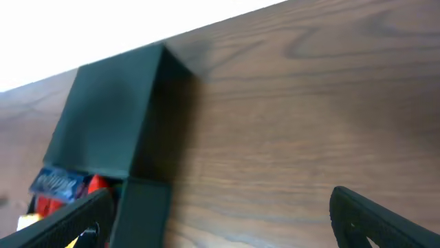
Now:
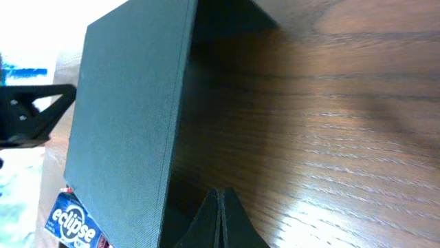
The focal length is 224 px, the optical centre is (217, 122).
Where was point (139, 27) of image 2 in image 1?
[128, 66]
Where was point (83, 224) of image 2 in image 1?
[66, 179]
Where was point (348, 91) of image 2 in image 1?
[220, 100]
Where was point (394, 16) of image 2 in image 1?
[233, 73]
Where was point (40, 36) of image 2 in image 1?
out of view
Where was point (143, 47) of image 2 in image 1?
[130, 74]
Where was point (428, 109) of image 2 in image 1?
[242, 103]
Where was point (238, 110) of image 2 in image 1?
[174, 114]
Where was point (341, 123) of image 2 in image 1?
[217, 112]
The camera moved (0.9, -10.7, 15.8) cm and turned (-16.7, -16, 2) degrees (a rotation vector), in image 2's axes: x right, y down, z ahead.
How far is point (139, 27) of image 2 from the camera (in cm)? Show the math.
Same point in image 1: (128, 66)
Lens distortion: small
Corrected for the turn = (128, 66) rotated by (16.7, 16, -2) degrees = (186, -2)
Disparity in x = 186 - 139 = 47 px
Pixels from centre = 186 - 217 = -31 px
Depth = (focal length * move right - pixels from centre * move ahead) / disparity = (224 * 0.9 - (-31) * 15.8) / 47 = (201.6 - (-489.8)) / 47 = 691.4 / 47 = 14.7 cm
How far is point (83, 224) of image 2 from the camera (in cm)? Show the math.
Same point in image 1: (66, 179)
Lens distortion: small
Corrected for the turn = (66, 179) rotated by (16.7, 16, -2) degrees = (148, 113)
Disparity in y = 113 - 224 = -111 px
Pixels from centre = 113 - 122 = -9 px
Depth = (focal length * move down - pixels from centre * move ahead) / disparity = (224 * (-10.7) - (-9) * 15.8) / (-111) = (-2396.8 - (-142.2)) / (-111) = -2254.6 / (-111) = 20.3 cm
